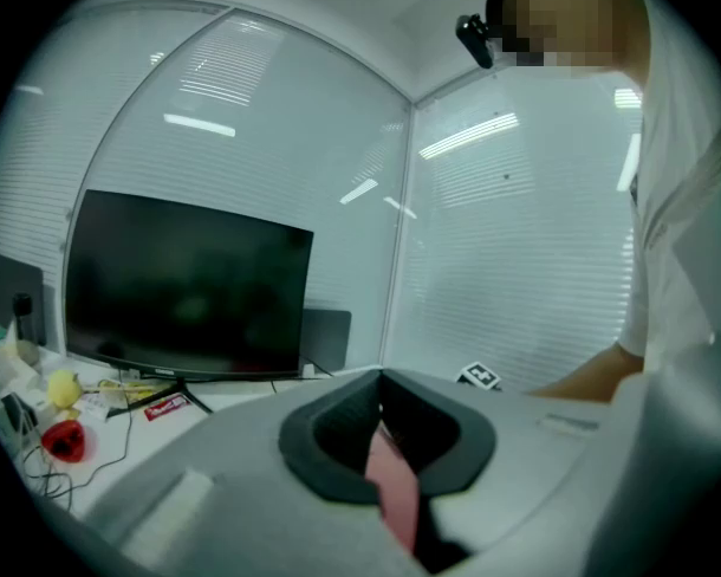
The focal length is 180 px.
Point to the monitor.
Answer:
(188,284)

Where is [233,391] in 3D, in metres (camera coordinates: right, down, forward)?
(-0.387, 0.314, 0.440)

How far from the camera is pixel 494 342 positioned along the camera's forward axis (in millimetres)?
497

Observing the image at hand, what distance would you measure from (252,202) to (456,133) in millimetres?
969

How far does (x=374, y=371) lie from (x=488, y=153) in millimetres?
909

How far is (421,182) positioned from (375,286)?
1.922 feet

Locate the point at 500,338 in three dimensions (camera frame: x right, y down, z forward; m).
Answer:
(0.460, 0.171, 0.483)

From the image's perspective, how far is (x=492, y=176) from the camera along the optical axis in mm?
522

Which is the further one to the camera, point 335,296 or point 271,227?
point 335,296

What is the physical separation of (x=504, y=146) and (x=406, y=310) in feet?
2.764

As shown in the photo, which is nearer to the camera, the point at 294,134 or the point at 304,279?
the point at 304,279

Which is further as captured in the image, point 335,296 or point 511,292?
point 335,296

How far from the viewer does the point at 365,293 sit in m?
0.794

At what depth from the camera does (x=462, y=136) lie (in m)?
0.610

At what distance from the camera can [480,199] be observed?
0.564 meters

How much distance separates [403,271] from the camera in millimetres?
845

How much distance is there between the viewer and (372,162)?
2.448 ft

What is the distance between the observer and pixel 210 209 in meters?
0.318
